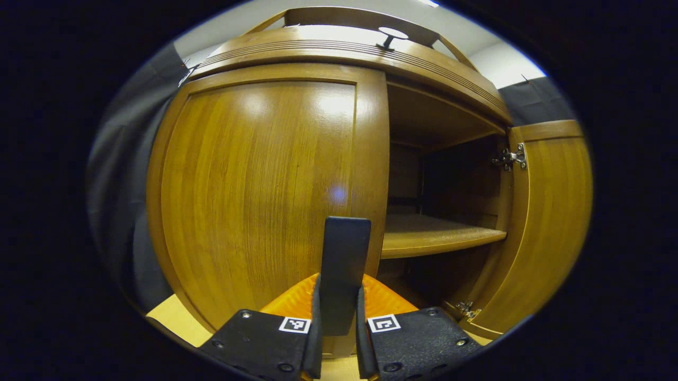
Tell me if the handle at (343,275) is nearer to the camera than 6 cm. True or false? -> false
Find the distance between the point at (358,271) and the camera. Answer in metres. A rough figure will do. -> About 0.11 m from the camera.
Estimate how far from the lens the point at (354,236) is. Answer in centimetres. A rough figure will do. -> Approximately 11 cm.
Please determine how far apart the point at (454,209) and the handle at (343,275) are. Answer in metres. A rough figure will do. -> Straight line: 0.37 m.
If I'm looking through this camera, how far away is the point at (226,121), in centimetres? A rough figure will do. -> I'd estimate 13 cm.
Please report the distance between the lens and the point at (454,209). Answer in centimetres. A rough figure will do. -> I'd say 34 cm.
